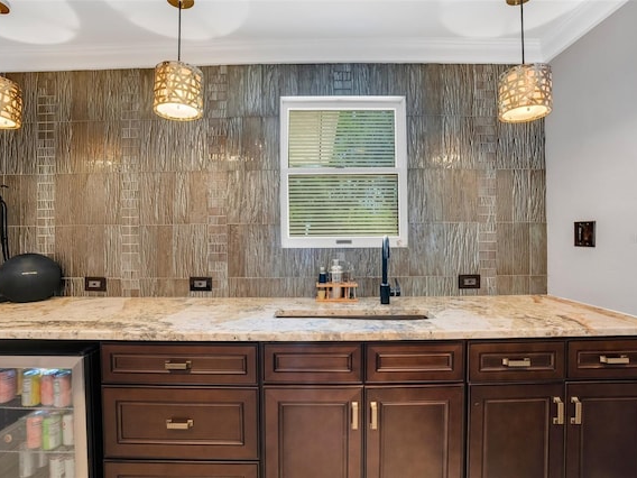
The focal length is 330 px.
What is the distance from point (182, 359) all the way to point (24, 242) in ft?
5.21

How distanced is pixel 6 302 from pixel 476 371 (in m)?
2.60

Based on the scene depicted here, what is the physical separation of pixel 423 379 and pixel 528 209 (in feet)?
4.67

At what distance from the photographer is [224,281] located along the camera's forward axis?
213 centimetres

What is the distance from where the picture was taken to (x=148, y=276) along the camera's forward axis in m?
2.14

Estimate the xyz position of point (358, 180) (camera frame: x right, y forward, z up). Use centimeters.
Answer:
(26, 221, 39)

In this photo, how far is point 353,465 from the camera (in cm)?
142

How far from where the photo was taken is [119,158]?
2136 millimetres

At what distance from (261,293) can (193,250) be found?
525mm

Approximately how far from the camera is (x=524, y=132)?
2.18 meters

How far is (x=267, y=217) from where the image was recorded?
2.14 m

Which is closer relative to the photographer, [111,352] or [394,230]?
[111,352]

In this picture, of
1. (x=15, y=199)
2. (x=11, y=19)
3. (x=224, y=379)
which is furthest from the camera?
(x=15, y=199)

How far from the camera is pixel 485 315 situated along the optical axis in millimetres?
1673

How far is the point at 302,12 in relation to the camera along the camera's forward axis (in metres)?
1.78

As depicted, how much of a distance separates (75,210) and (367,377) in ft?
6.86

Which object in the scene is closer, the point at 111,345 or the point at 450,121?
the point at 111,345

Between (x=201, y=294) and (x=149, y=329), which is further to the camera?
(x=201, y=294)

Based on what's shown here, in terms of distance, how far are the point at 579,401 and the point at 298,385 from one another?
1210mm

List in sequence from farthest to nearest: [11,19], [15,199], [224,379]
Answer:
1. [15,199]
2. [11,19]
3. [224,379]

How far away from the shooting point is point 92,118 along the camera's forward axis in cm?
214

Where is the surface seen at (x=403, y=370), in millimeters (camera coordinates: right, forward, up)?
(363, 1435, -567)

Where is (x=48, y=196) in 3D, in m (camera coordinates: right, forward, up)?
(-1.78, 2.14, 0.28)
